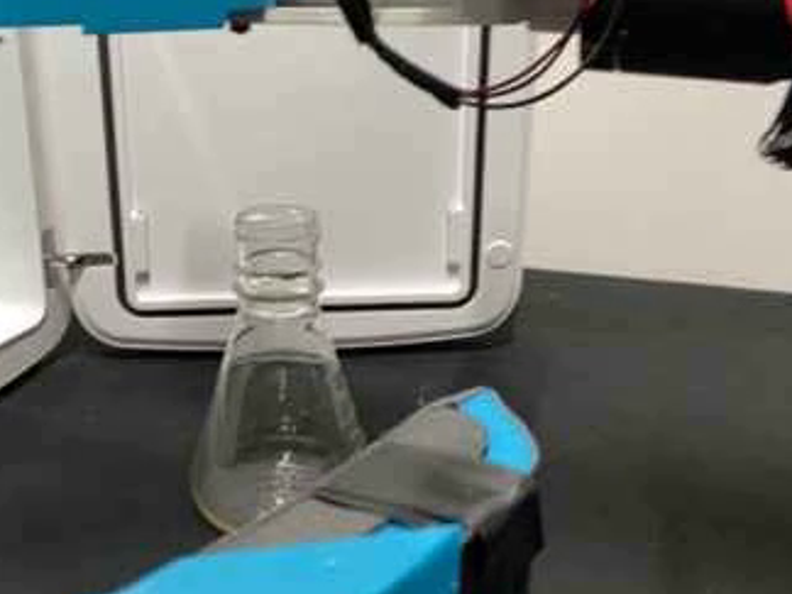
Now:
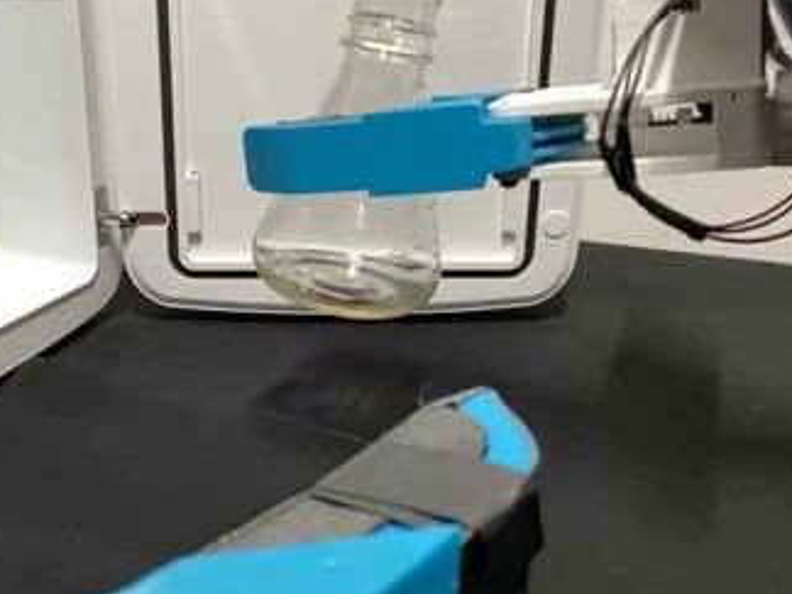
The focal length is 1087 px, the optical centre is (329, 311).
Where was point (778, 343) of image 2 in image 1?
[716, 366]
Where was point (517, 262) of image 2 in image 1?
[462, 293]
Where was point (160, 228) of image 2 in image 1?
[107, 268]
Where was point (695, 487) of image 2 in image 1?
[636, 512]
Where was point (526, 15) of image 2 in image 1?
[462, 53]
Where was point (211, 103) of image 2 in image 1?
[155, 144]
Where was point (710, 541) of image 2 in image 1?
[650, 565]
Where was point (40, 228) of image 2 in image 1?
out of view
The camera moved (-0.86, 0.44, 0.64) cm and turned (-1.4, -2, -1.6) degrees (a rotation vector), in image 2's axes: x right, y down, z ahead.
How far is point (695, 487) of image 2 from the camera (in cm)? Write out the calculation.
In image 1: (636, 512)
Lens distortion: small
Corrected for the turn = (636, 512) rotated by (1.4, 2, 1.6) degrees = (671, 496)
Parallax in x = 671 - 695 = -24 px
Pixels from centre = 671 - 329 = 342 px
Depth = (focal length × move right - pixels from centre × move ahead) / parallax = (1087 × (-0.86) - 342 × 0.64) / (-24) = (-934.82 - 218.88) / (-24) = -1153.7 / (-24) = 48.1 cm
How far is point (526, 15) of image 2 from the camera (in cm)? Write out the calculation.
In image 1: (462, 53)
Lens distortion: small
Corrected for the turn = (462, 53) rotated by (1.4, 2, 1.6) degrees = (509, 28)
Parallax in x = 509 - 526 = -17 px
Pixels from centre = 509 - 329 = 180 px
Depth = (focal length × move right - pixels from centre × move ahead) / parallax = (1087 × (-0.86) - 180 × 0.64) / (-17) = (-934.82 - 115.2) / (-17) = -1050.02 / (-17) = 61.8 cm
